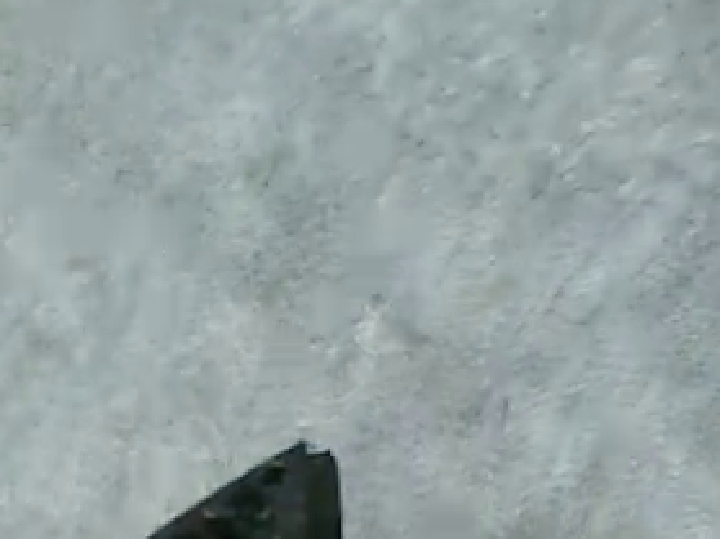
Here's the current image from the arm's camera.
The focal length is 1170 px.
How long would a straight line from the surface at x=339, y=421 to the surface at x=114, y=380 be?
41 mm

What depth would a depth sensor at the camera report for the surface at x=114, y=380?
211 mm

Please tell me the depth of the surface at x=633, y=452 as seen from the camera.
210 mm

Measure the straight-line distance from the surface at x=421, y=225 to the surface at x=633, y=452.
59 mm

